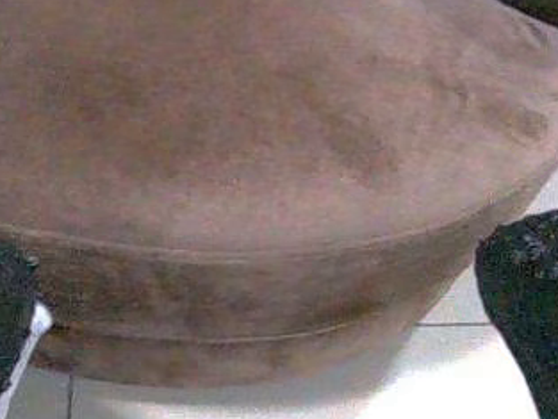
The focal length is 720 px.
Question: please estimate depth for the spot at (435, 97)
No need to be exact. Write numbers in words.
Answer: fifty-three centimetres

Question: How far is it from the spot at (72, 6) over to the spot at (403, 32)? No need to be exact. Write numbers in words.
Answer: twenty-five centimetres

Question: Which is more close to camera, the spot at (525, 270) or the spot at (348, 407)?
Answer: the spot at (525, 270)

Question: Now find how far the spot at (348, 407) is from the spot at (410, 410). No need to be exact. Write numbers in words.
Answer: seven centimetres

